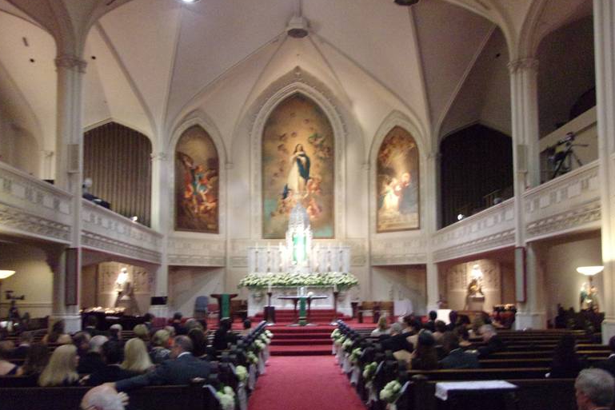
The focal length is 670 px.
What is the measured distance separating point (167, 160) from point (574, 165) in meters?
14.3

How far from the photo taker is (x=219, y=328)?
1136 cm

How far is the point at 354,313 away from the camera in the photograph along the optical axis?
24.7 m

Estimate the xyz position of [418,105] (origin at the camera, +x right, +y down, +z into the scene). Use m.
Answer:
(4.13, -3.71, 24.79)

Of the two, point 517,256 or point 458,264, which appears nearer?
point 517,256

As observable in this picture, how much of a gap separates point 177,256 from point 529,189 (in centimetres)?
1445

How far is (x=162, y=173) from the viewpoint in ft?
82.0

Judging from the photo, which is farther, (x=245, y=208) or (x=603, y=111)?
(x=245, y=208)

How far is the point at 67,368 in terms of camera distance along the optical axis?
18.2 ft

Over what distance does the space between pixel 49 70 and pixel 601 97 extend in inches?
630

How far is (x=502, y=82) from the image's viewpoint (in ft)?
76.5

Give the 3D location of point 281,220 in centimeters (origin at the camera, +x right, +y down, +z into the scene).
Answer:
(-111, 68, 2824)

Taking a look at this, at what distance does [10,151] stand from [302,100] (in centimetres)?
1171

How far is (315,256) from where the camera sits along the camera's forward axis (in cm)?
2635

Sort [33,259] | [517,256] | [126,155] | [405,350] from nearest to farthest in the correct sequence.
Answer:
[405,350]
[517,256]
[33,259]
[126,155]

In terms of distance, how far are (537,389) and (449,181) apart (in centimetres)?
2055

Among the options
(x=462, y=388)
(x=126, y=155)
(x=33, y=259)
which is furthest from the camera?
(x=126, y=155)

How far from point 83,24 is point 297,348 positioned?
951 centimetres

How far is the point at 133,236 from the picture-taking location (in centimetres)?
2131

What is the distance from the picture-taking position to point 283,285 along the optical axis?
76.5 feet

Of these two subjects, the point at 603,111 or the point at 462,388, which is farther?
the point at 603,111

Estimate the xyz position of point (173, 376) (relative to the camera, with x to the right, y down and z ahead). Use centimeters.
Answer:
(-125, 160, 624)

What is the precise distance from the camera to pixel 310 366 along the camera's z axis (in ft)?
46.5
